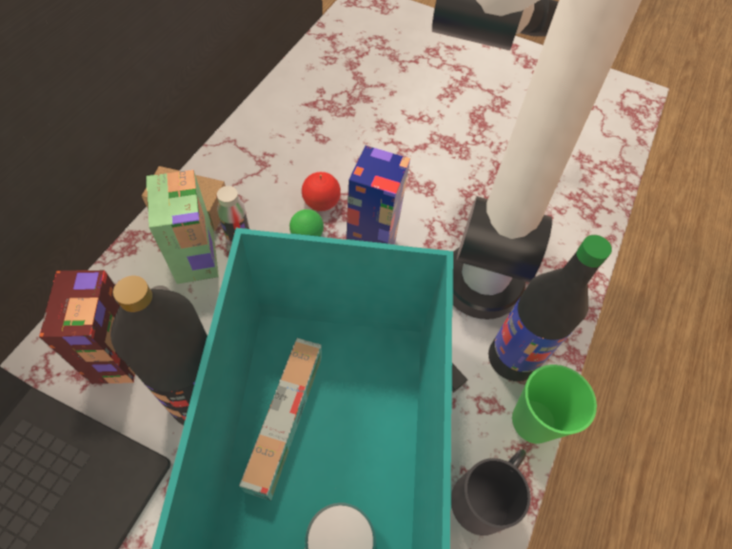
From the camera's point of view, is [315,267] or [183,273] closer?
[315,267]

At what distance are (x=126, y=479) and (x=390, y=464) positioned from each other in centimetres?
34.2

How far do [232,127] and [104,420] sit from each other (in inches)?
22.47

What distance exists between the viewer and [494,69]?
1.156 meters

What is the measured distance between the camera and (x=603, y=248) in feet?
1.829

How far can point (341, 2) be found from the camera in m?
1.250

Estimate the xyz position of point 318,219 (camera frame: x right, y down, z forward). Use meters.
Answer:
(-0.077, -0.089, 0.868)

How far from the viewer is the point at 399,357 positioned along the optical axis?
80.3 cm

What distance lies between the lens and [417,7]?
1.256m

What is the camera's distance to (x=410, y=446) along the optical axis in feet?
2.418

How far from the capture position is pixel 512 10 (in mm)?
647

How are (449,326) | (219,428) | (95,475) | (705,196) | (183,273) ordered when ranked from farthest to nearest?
(705,196)
(183,273)
(95,475)
(219,428)
(449,326)

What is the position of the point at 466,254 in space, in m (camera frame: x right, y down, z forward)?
(0.138, -0.027, 0.741)

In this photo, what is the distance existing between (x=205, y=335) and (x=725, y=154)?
2238 millimetres

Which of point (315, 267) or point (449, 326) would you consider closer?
point (449, 326)

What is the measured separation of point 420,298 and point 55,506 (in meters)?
0.530

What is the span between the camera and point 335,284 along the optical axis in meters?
0.723
